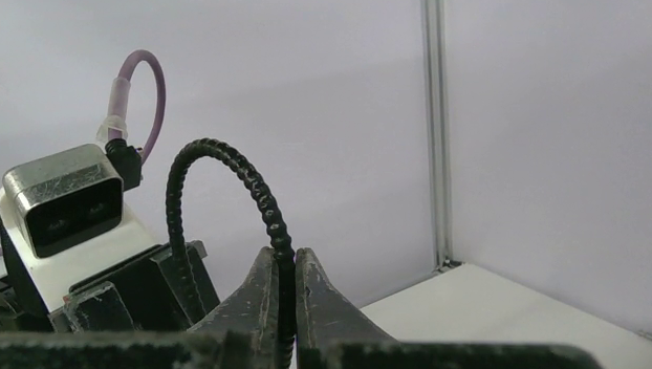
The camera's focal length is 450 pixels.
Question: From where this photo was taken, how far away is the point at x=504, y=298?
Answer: Estimated at 86.4 cm.

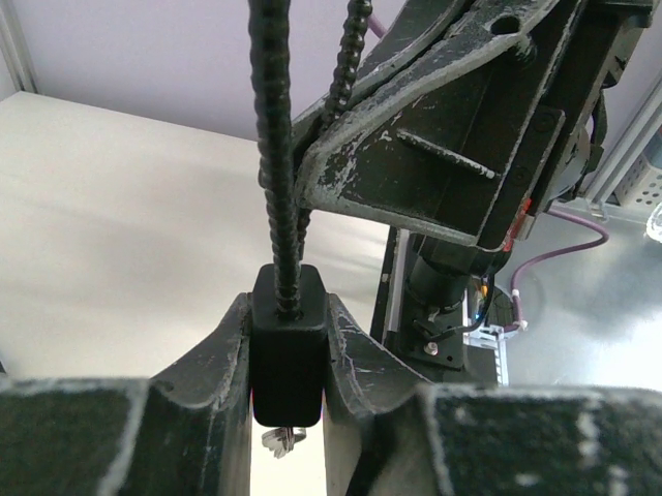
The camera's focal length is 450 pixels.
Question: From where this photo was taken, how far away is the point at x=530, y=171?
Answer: Estimated at 15.1 cm.

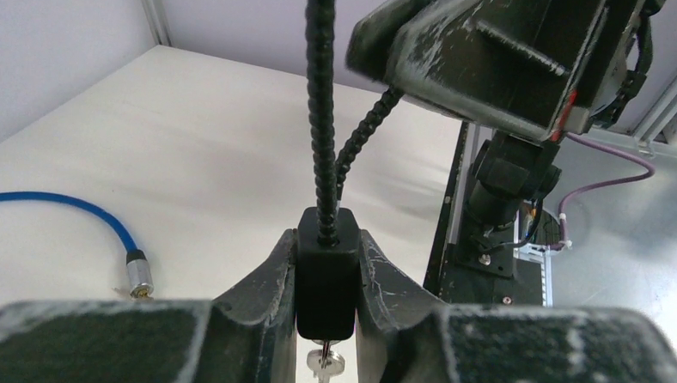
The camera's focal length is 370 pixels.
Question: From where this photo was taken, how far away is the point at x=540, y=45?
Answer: Estimated at 13.3 cm.

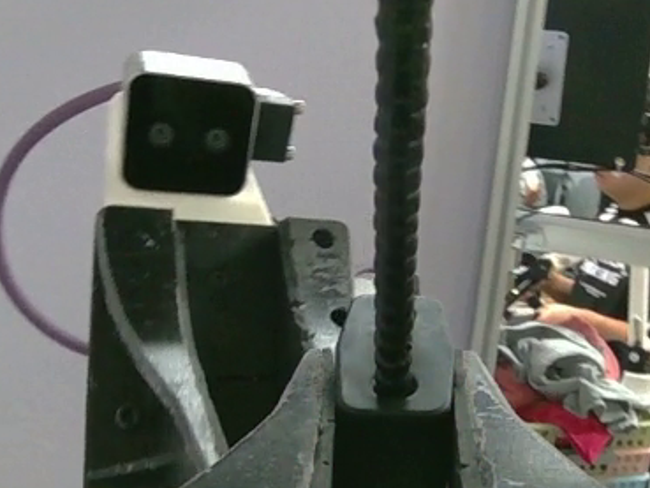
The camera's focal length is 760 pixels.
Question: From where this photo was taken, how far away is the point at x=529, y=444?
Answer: Estimated at 9.3 cm.

